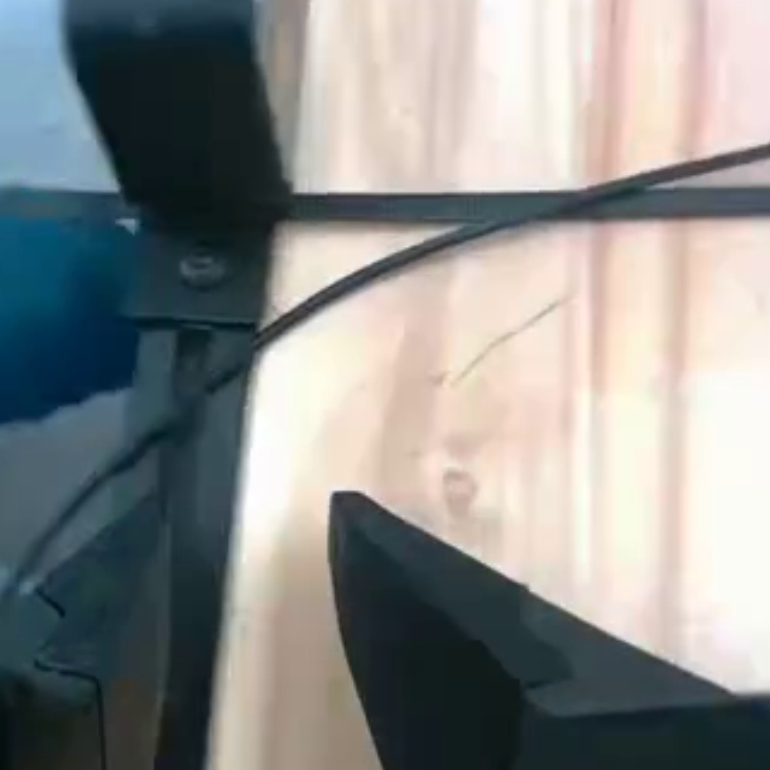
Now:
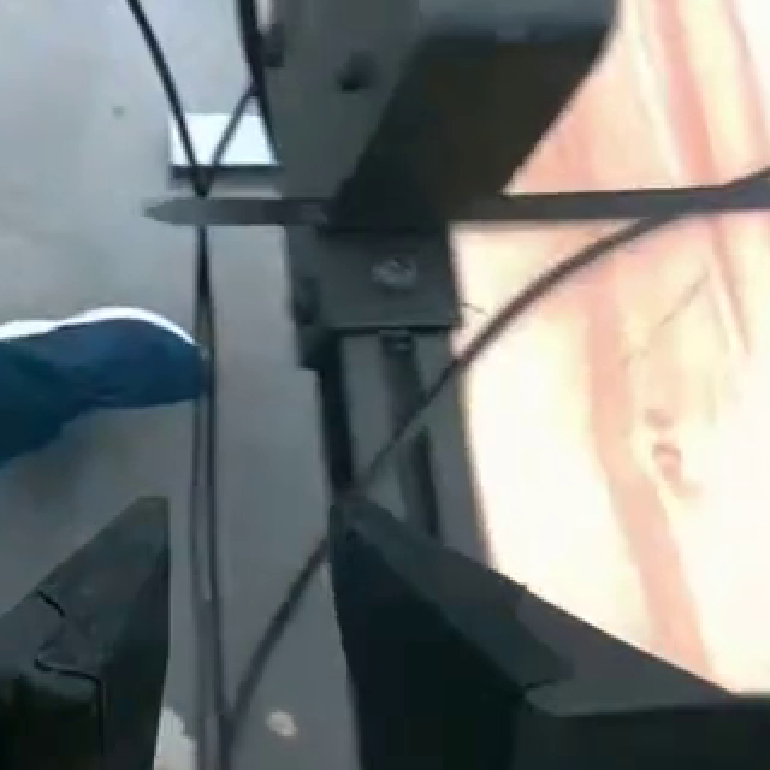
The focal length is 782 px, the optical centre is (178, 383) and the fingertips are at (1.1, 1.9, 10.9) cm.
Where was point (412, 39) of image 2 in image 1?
[69, 34]
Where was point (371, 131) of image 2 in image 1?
[96, 124]
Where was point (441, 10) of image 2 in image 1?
[85, 6]
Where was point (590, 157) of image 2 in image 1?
[458, 156]
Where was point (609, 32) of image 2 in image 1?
[263, 26]
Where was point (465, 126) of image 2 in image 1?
[182, 120]
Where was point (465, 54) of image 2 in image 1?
[118, 48]
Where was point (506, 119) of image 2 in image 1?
[216, 112]
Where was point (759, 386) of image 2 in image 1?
[600, 417]
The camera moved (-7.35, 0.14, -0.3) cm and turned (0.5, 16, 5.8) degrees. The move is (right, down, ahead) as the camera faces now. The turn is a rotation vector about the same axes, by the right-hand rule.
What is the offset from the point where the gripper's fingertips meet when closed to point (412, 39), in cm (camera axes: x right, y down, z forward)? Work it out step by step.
Same point in image 1: (69, 34)
Lens distortion: small
Without the rotation = (69, 34) rotated by (-0.5, -16, -5.8) degrees = (-207, 37)
Parallax in x = -207 - 412 = -619 px
Pixels from centre = -207 - 178 = -385 px
Depth = (focal length * move right - pixels from centre * move ahead) / parallax = (782 * (-7.35) - (-385) * (-0.3)) / (-619) = (-5747.7 - 115.5) / (-619) = -5863.2 / (-619) = 9.5 cm
Right of the camera = (x - centre x) * depth / focal length = (412 - 178) * 9.5 / 782 = 2.8 cm
Down from the camera = (y - centre y) * depth / focal length = (39 - 383) * 9.5 / 782 = -4.2 cm
Offset = (right, down, depth) - fingertips = (2.8, -4.2, 9.5) - (1.1, 1.9, 10.9) = (1.7, -6.1, -1.4) cm
Between the fingers? no
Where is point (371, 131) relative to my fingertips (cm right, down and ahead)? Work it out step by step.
Same point in image 1: (96, 124)
Lens distortion: small
Without the rotation = (96, 124) rotated by (-0.5, -16, -5.8) degrees = (-165, 134)
Parallax in x = -165 - 371 = -536 px
Pixels from centre = -165 - 178 = -343 px
Depth = (focal length * move right - pixels from centre * move ahead) / parallax = (782 * (-7.35) - (-343) * (-0.3)) / (-536) = (-5747.7 - 102.9) / (-536) = -5850.6 / (-536) = 10.9 cm
Right of the camera = (x - centre x) * depth / focal length = (371 - 178) * 10.9 / 782 = 2.7 cm
Down from the camera = (y - centre y) * depth / focal length = (131 - 383) * 10.9 / 782 = -3.5 cm
Offset = (right, down, depth) - fingertips = (2.7, -3.5, 10.9) - (1.1, 1.9, 10.9) = (1.6, -5.4, 0.0) cm
Between the fingers? no
